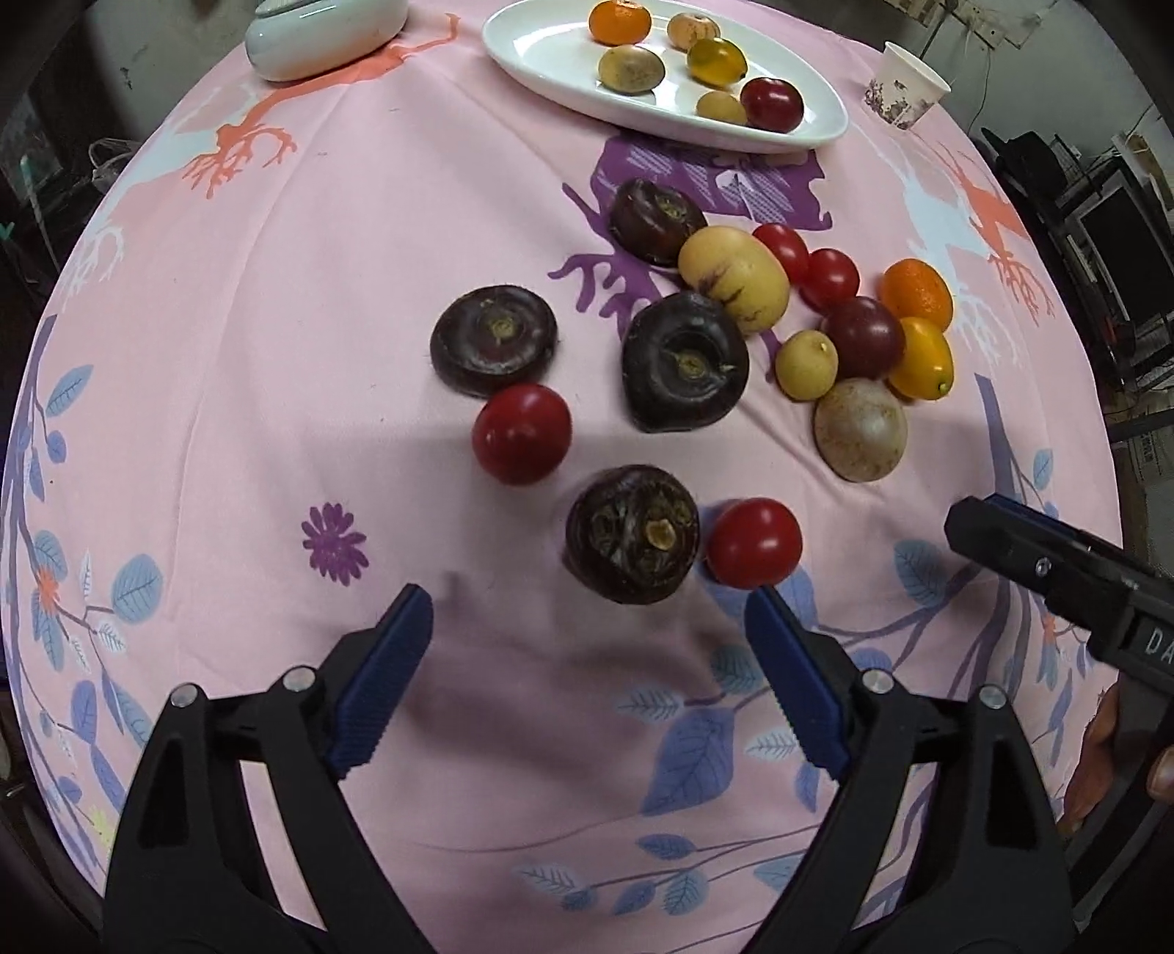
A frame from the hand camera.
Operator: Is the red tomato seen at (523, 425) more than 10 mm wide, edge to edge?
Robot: yes
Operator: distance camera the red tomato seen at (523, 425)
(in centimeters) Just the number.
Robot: 13.1
